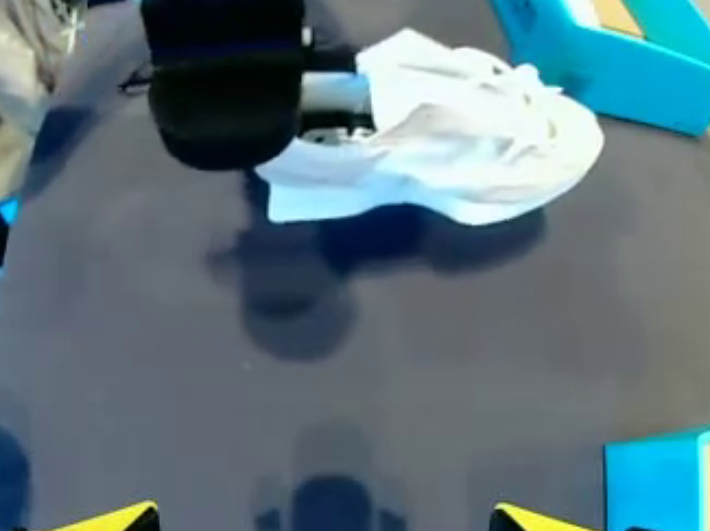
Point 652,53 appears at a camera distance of 416 millimeters.
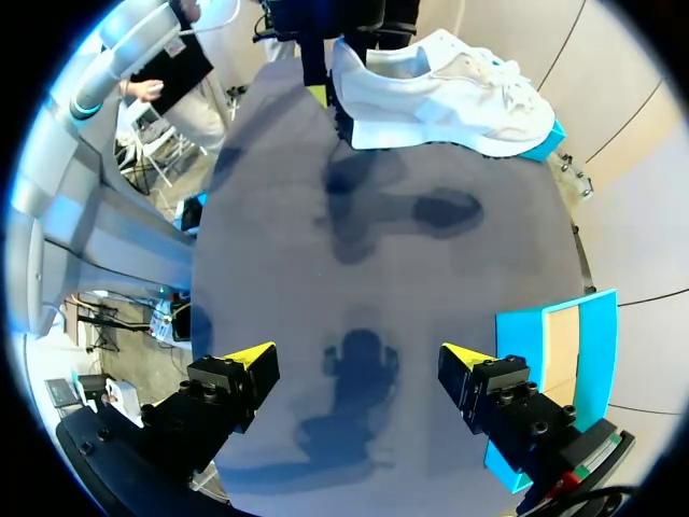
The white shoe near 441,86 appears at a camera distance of 142 millimeters.
